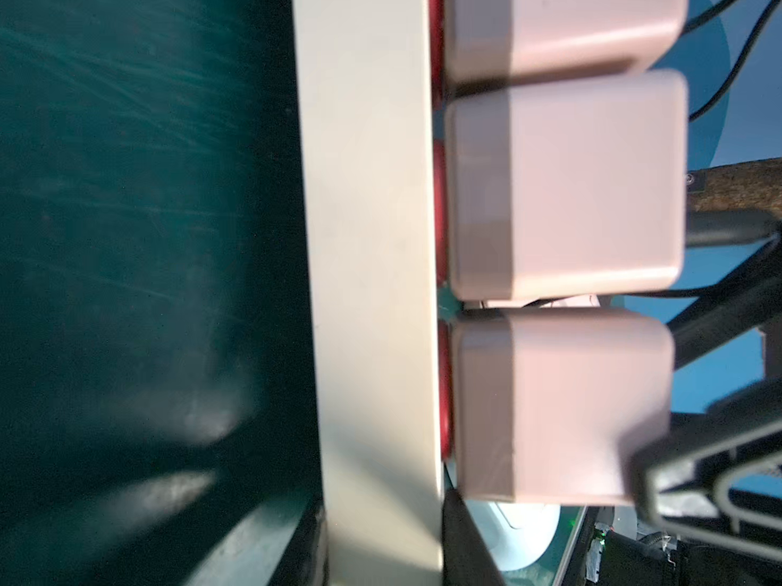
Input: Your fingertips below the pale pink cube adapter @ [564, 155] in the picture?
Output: Yes.
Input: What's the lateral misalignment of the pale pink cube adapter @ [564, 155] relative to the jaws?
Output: 1.3 inches right.
